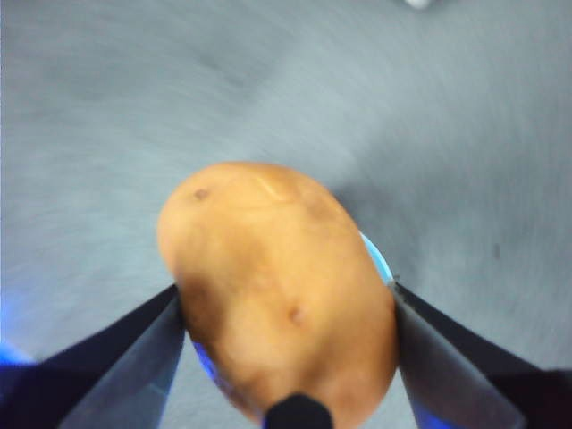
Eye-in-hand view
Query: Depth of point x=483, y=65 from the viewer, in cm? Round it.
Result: Roughly 34 centimetres.
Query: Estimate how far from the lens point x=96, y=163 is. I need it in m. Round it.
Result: Its depth is about 0.31 metres.
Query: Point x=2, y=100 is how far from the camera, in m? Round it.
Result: About 0.31 metres from the camera.
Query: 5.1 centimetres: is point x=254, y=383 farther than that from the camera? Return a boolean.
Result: true
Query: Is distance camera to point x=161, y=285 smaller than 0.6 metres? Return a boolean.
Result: true
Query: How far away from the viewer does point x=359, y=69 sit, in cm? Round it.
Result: Its depth is about 33 centimetres.
